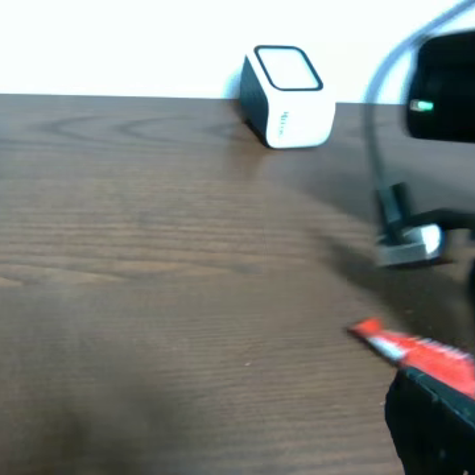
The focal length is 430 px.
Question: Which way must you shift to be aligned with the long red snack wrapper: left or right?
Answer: I'm going with right.

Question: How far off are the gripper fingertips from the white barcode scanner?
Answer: Something like 44.7 cm.

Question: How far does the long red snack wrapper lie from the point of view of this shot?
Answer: I'd say 29.3 cm.

